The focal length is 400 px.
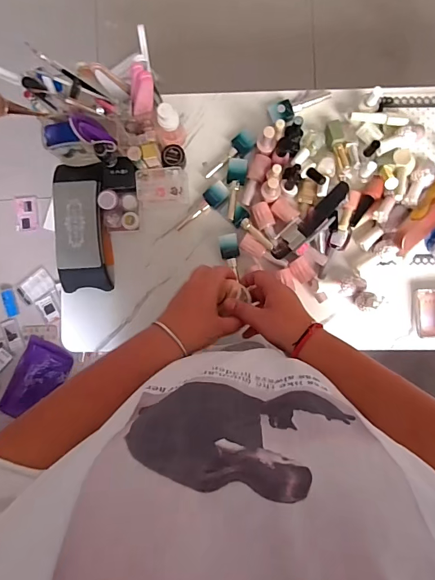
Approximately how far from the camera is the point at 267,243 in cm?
64.5

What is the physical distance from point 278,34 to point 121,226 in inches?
50.30

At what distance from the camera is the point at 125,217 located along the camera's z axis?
657mm

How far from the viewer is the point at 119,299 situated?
0.69 meters

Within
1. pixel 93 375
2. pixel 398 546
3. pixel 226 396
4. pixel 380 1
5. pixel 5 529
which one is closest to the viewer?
pixel 398 546

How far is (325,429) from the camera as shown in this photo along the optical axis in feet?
1.03

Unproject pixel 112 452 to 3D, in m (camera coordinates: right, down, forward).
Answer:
(-0.072, 0.112, 0.272)

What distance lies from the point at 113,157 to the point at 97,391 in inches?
15.32

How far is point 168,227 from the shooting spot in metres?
0.68

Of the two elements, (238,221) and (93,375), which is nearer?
(93,375)

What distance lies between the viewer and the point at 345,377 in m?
0.44

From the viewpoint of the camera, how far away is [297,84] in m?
1.53

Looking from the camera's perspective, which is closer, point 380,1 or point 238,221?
point 238,221

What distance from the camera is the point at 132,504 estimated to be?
0.738 feet

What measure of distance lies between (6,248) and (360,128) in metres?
1.27

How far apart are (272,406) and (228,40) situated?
166.4 cm

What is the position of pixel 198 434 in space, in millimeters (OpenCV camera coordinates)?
(-14, 103, 283)

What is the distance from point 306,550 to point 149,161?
22.73 inches

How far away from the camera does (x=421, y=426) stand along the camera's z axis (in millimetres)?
387

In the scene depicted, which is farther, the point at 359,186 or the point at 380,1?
the point at 380,1

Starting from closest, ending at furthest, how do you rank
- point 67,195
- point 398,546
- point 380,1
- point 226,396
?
point 398,546 → point 226,396 → point 67,195 → point 380,1

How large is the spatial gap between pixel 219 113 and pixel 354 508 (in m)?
0.64

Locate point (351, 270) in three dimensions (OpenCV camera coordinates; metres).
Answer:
(0.229, -0.033, 0.675)
